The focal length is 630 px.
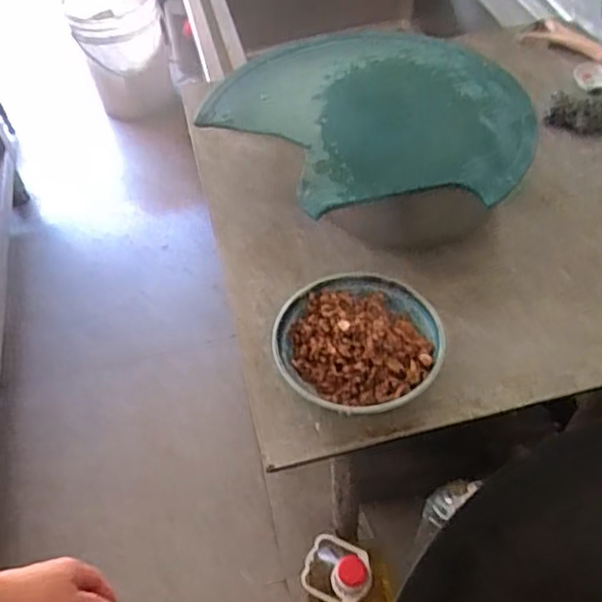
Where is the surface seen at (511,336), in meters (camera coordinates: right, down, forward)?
(0.200, 0.034, 0.603)

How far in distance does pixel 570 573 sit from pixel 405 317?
0.817ft

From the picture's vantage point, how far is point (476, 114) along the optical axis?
61.7 cm

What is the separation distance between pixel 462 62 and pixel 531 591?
0.514m

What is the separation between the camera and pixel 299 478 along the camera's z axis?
4.324ft

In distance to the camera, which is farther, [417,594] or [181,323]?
[181,323]

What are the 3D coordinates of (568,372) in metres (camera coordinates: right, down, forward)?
(0.243, 0.065, 0.576)

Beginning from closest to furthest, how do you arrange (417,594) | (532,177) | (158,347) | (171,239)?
(417,594) → (532,177) → (158,347) → (171,239)

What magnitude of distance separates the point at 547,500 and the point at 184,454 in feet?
3.451

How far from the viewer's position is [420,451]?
1.259m

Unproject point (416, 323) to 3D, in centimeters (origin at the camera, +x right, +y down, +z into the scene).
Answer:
(10.6, 2.0, 58.1)

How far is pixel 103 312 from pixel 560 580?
142.5 centimetres

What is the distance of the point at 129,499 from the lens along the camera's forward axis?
1411 mm

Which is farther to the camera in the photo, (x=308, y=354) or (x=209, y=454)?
(x=209, y=454)

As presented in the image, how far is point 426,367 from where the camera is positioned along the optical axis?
0.536 m

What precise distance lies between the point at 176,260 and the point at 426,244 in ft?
3.977

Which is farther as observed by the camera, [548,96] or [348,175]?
[548,96]

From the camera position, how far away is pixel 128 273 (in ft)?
5.859

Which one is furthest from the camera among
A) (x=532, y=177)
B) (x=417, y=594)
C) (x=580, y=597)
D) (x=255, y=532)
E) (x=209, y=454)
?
(x=209, y=454)

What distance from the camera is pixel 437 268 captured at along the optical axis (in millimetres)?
659

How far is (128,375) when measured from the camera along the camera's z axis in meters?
1.572

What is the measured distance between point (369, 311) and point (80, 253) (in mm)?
1412

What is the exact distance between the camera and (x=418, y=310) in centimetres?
58.0
